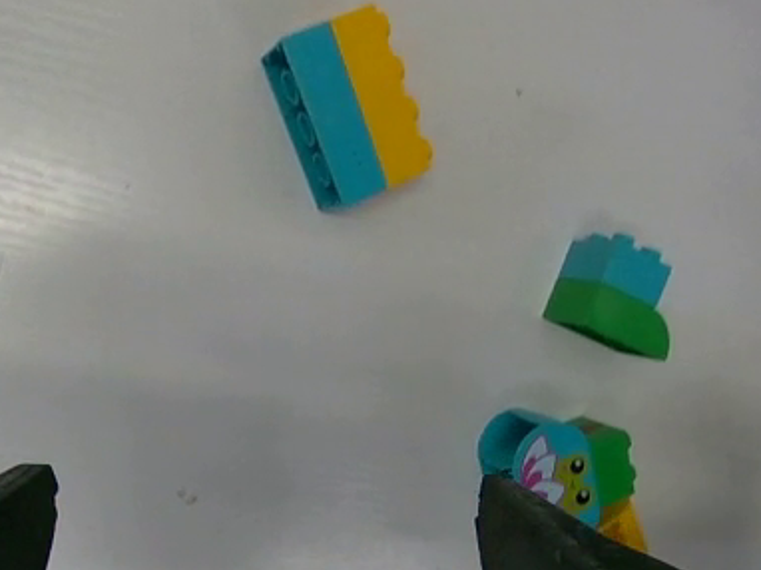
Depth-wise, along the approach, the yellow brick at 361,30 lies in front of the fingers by 20.2 centimeters.
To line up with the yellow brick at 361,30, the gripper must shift right.
